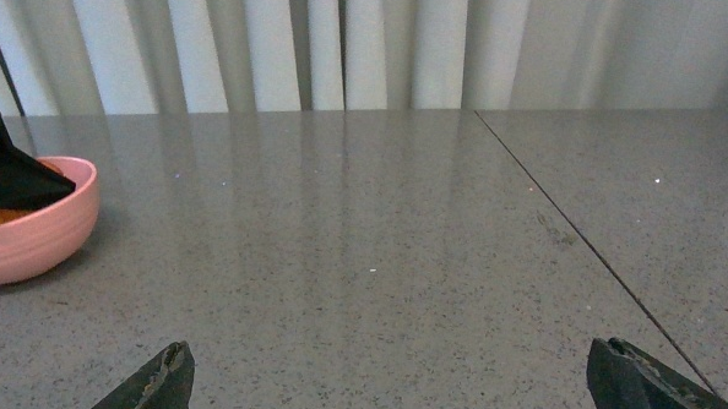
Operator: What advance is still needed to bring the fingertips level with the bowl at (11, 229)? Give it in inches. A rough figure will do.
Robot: 7 inches.
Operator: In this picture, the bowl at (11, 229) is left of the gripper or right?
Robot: It's left for the bowl at (11, 229).
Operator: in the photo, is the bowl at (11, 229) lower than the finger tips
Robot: No.
